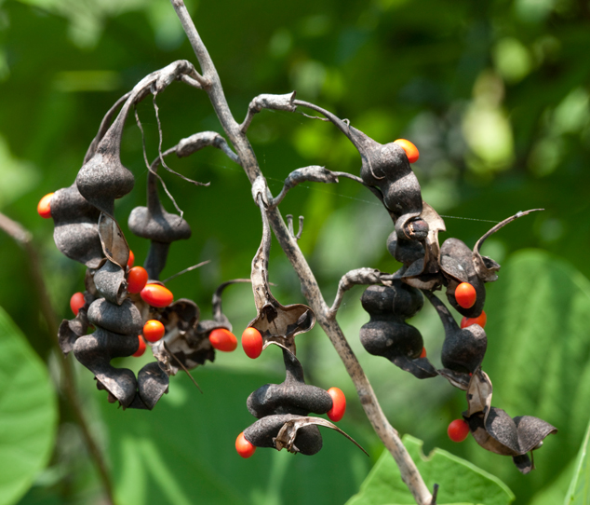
| the black seed pod near (106, 170) width (millimetres) | 14 |
| true length of the thin branch near (355, 281) (millimetres) | 19 |
| width of the dried seed pod near (263, 299) (millimetres) | 16 |
| est. length of the seed pod cluster near (117, 276) (millimetres) | 89 |
| the thin branch near (355, 281) width, estimated (millimetres) | 5 |
